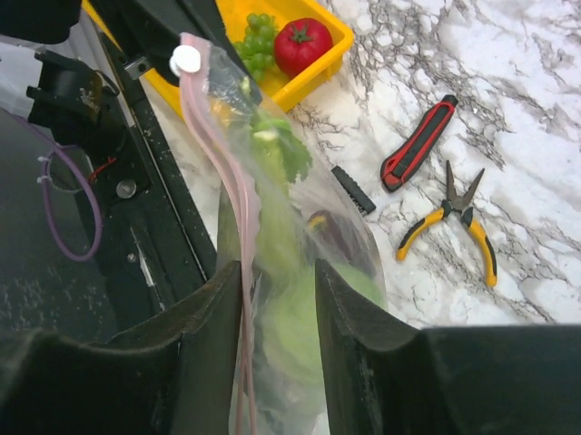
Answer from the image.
**How much more must the gripper move forward for its fingers to be level with the tomato?
A: 40 cm
B: 87 cm
C: 59 cm
D: 27 cm**
A

**What's the sideways correction so the jaws line up with the tomato?
A: right by 2 cm
B: left by 2 cm**
A

**The red utility knife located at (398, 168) sideways from the fingers: how far?
A: right by 14 cm
B: left by 14 cm**
A

**How far in front of the tool tip does the red utility knife sit along the tool axis, ignoring sideways offset?
A: 40 cm
B: 63 cm
C: 98 cm
D: 26 cm**
D

